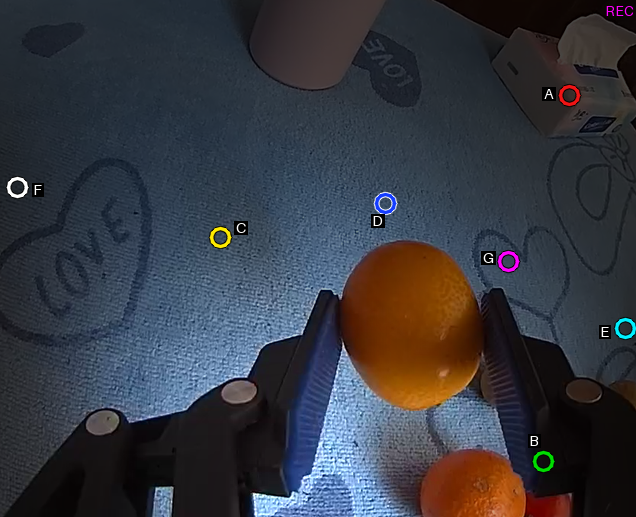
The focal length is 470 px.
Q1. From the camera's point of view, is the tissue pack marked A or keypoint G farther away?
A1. The tissue pack marked A

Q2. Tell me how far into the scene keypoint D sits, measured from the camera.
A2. 231 mm

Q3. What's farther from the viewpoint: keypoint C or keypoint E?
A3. Keypoint E

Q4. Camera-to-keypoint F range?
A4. 159 mm

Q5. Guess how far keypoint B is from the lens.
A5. 64 mm

